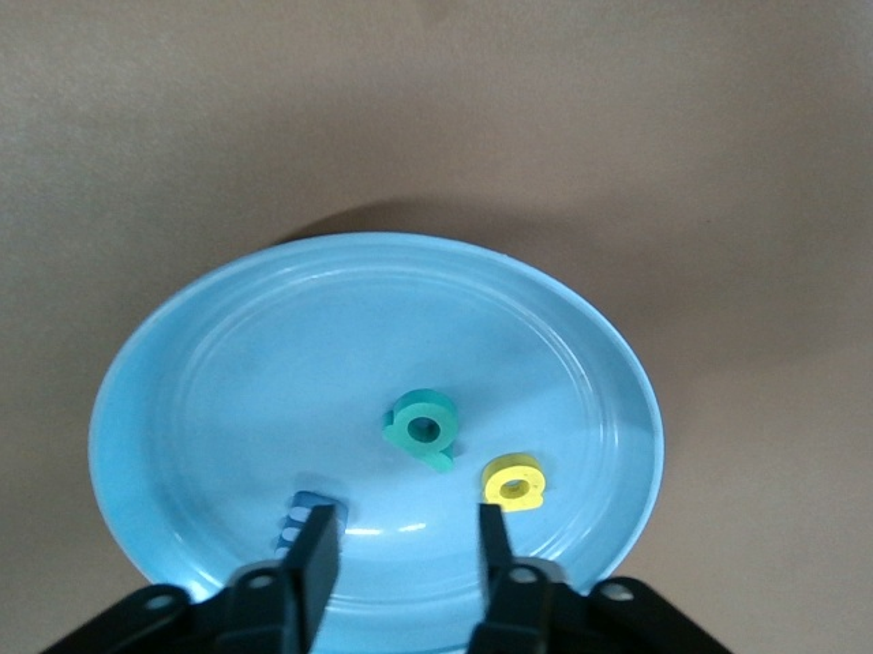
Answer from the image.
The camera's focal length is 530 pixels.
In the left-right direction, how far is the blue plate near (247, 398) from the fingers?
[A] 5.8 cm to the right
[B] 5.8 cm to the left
B
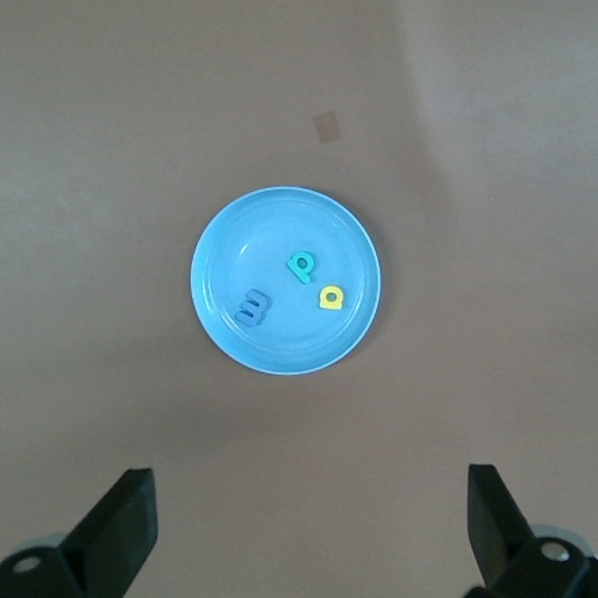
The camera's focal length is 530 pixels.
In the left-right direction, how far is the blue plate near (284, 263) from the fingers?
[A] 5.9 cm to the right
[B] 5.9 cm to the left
B
